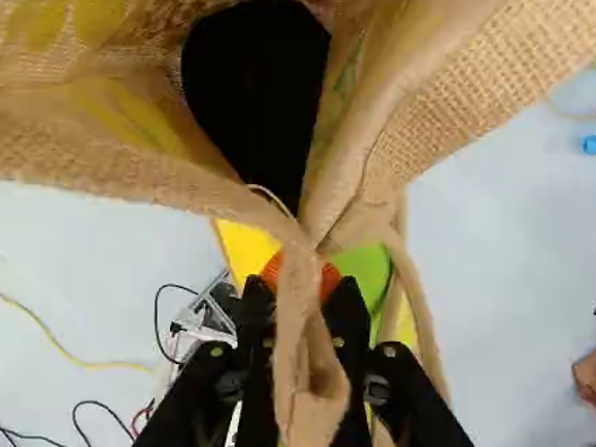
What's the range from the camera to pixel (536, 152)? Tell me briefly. 1.05 meters or so.
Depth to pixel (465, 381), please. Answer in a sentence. I'd estimate 1.26 meters.
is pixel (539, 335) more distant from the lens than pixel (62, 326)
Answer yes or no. No.
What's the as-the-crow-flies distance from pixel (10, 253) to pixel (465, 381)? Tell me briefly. 1.80 meters or so.
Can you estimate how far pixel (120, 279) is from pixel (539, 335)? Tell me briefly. About 1.55 meters, straight-line.
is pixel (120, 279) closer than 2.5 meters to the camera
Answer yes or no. Yes.
